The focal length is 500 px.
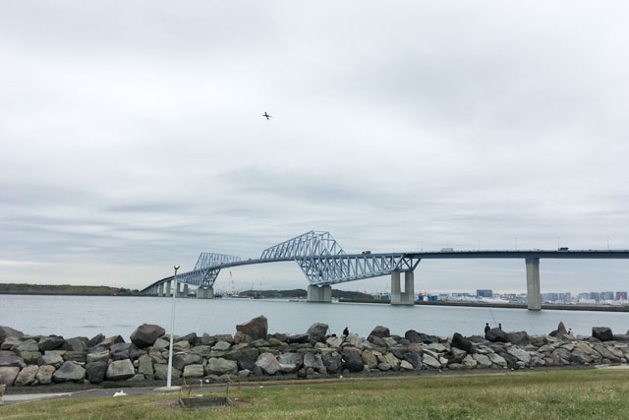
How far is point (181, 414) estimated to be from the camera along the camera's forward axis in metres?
10.0

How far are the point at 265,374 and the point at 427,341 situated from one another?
36.7 ft

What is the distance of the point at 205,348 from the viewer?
22297 millimetres

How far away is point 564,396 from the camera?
35.0 ft

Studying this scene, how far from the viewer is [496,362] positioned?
80.7 ft

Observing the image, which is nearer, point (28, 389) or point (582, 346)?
point (28, 389)

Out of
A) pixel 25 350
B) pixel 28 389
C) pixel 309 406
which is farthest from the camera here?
pixel 25 350

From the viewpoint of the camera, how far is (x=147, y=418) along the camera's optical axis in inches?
385

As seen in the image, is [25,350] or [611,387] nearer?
[611,387]

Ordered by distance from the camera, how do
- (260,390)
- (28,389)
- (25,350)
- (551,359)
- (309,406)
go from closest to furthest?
(309,406) → (260,390) → (28,389) → (25,350) → (551,359)

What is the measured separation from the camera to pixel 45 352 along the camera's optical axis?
21.1 metres

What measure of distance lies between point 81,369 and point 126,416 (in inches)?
431

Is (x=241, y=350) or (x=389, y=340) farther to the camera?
(x=389, y=340)

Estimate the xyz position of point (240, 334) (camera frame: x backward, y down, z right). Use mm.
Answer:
(-24219, 6095, -3624)

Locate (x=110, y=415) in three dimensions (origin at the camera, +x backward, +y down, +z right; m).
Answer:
(-10.18, 4.22, -4.19)

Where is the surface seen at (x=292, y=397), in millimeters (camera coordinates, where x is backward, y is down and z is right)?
(-12594, 4767, -562)

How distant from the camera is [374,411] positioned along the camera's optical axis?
989 centimetres

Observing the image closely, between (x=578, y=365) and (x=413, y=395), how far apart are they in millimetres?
18061

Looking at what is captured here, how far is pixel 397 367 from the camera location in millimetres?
22703

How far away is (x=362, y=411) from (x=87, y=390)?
36.6ft

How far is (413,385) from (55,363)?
1418cm

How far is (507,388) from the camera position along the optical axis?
1323 centimetres

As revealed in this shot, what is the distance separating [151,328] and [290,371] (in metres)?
6.90
